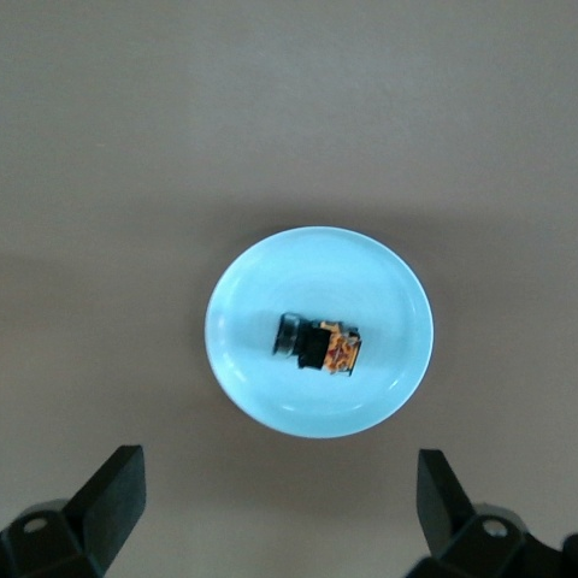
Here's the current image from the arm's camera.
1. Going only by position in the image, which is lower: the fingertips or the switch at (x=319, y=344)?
the fingertips
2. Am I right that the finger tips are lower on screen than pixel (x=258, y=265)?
yes
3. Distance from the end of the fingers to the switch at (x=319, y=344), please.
approx. 205 mm
